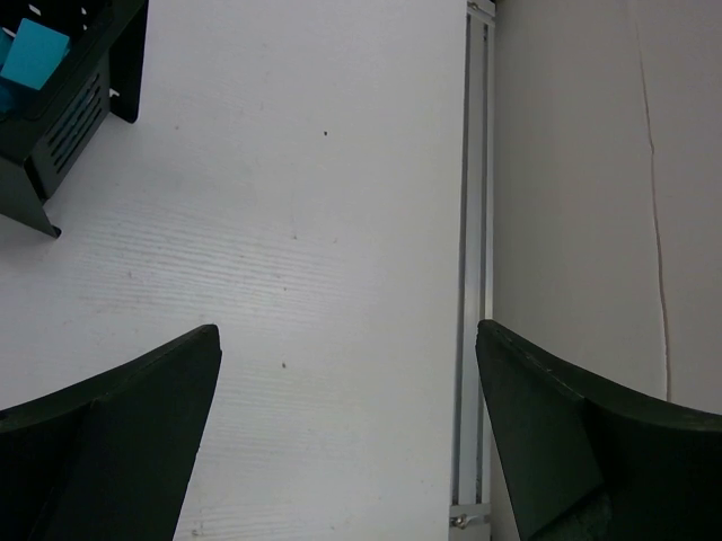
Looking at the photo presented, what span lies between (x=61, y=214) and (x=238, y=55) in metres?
0.194

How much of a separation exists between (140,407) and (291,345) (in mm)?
263

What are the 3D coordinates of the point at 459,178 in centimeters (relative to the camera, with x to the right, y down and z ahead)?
(10.4, -10.3, 48.1)

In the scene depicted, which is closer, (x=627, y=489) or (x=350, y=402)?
(x=627, y=489)

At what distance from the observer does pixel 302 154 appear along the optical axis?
1.287 ft

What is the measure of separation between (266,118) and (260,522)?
32.0cm

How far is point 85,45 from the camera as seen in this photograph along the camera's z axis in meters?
0.199

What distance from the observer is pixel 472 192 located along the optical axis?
50.0 cm

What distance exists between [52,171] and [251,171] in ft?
0.474

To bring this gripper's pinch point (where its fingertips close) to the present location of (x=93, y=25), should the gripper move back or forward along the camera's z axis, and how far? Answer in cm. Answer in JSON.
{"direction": "forward", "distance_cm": 5.3}

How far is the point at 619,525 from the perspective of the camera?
6.9cm

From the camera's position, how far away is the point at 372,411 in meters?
0.383

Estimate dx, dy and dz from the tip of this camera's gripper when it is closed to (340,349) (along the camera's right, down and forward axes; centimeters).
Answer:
(-1.4, 4.5, 22.9)

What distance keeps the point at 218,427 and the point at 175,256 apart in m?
0.128

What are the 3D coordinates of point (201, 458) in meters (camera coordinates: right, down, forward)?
(-0.114, 0.130, 0.311)

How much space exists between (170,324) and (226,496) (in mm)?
129

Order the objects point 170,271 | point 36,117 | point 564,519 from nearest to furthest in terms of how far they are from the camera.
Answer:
point 564,519
point 36,117
point 170,271

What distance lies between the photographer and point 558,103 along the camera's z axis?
0.496 metres

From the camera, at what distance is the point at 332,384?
1.210 feet

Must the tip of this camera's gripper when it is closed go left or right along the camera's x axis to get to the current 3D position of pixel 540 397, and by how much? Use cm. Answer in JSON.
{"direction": "right", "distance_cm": 4.3}

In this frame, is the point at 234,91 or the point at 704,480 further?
the point at 234,91

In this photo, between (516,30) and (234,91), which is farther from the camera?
(516,30)

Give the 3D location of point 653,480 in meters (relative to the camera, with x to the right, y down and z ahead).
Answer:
(0.038, 0.027, 0.058)

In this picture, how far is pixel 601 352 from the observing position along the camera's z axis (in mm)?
400

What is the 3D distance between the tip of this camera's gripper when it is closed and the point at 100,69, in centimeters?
21.3

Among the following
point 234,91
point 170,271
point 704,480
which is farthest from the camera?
point 234,91

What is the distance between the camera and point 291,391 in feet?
1.152
